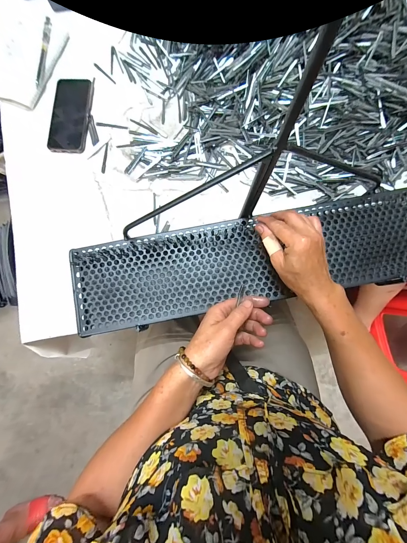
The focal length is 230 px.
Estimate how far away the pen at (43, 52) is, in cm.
50.7
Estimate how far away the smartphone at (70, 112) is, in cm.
48.9
